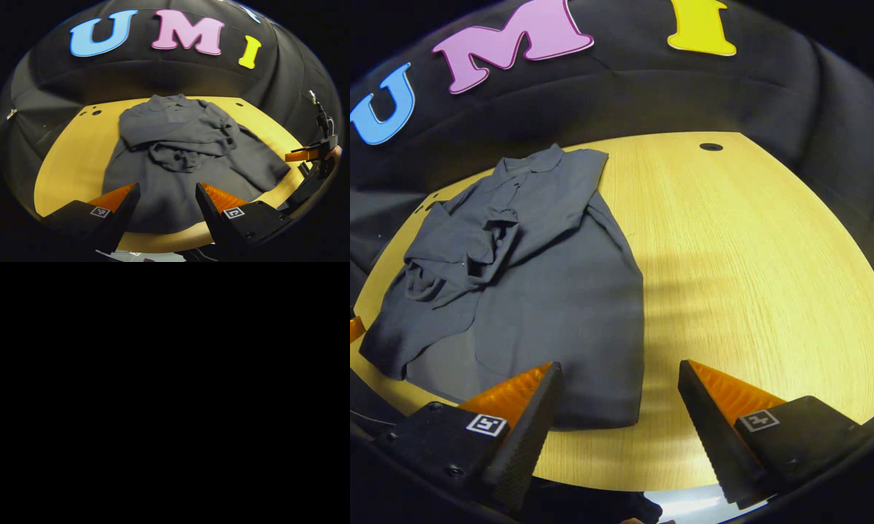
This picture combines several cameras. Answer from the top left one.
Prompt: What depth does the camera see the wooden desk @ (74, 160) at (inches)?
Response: Approx. 9.6 inches.

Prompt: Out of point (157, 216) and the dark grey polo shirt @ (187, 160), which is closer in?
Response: Point (157, 216).

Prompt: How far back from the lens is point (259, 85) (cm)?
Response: Approx. 66.3 centimetres.

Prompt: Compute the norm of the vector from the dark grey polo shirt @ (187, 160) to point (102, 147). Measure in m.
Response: Approx. 0.256 metres.

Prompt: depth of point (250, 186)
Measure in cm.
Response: Approx. 20.4 centimetres.

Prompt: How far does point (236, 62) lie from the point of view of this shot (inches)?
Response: Approx. 20.0 inches.

